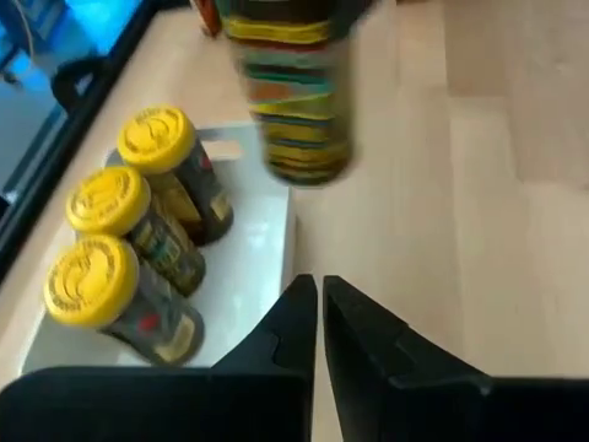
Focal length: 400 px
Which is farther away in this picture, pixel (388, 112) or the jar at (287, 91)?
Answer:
pixel (388, 112)
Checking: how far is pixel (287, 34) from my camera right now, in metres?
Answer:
0.129 metres
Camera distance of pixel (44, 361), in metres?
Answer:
0.218 metres
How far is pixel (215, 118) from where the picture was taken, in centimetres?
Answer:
41.6 centimetres
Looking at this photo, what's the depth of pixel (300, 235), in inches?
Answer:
12.6 inches
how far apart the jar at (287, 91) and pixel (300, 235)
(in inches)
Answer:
7.2 inches
